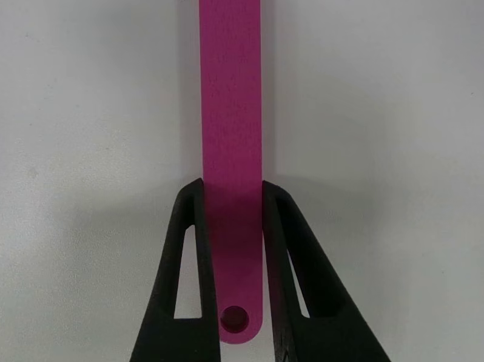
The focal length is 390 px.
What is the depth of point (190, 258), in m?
0.13
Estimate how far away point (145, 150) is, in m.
0.12
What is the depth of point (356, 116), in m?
0.12
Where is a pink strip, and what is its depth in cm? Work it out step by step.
Location: (231, 82)
Opposite edges: (203, 170), (261, 169)
Apparent size = sqrt((261 - 203)^2 + (170 - 169)^2) = 58 px
True size: about 1.6 cm
Depth = focal length * true size / apparent size = 390 * 1.6 / 58 = 10.8 cm
